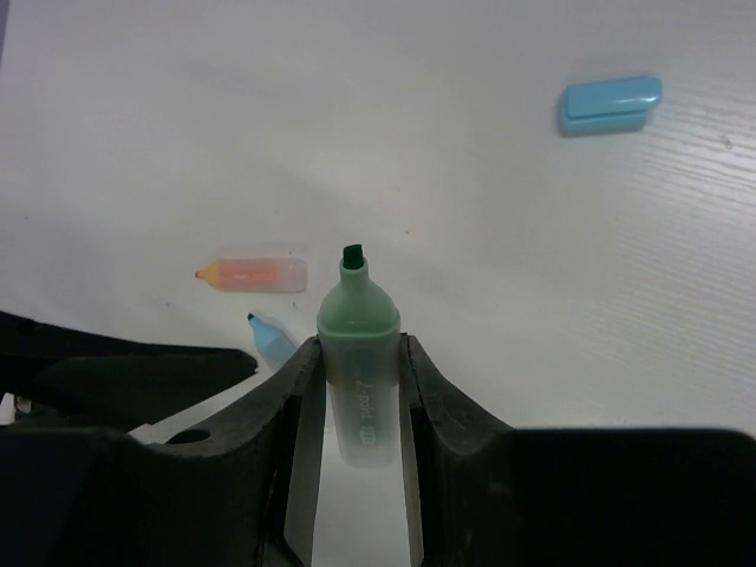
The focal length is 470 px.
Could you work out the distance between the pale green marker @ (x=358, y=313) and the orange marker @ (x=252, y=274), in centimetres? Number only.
22.6

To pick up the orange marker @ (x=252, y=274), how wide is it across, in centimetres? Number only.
2.4

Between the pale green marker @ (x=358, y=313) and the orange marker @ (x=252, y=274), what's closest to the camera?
pale green marker

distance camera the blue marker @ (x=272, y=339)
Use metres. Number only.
0.326

